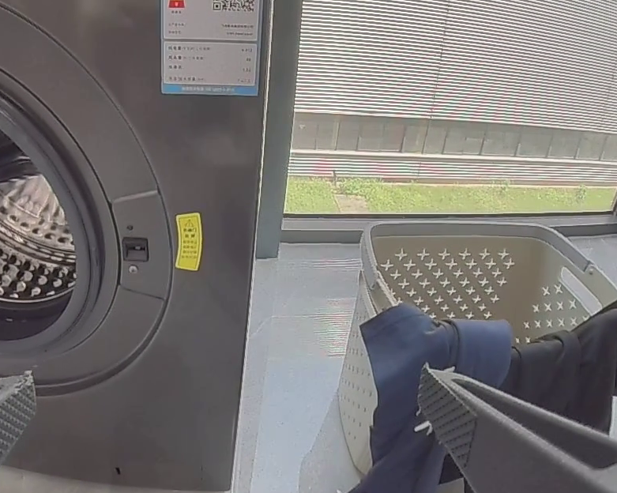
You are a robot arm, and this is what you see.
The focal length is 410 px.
### How far is the washing machine at x=92, y=122 located from the surface at x=334, y=197?
A) 48.2 centimetres B) 223.7 centimetres C) 22.4 centimetres D) 103.8 centimetres
D

### Which is nearer to the camera, would you say: the surface at x=571, y=103 or the surface at x=182, y=137?
A) the surface at x=571, y=103 B) the surface at x=182, y=137
B

### Which is closer to where the photo was taken from, the washing machine at x=92, y=122 or the surface at x=284, y=343?
A) the washing machine at x=92, y=122 B) the surface at x=284, y=343
A

### nearer the camera? the surface at x=385, y=164 or the surface at x=270, y=216
A) the surface at x=385, y=164 B) the surface at x=270, y=216
B

### How much distance lies between the surface at x=270, y=216 and the surface at x=385, y=164, point to point?
A) 14.2 centimetres B) 28.8 centimetres C) 41.1 centimetres D) 20.2 centimetres
C

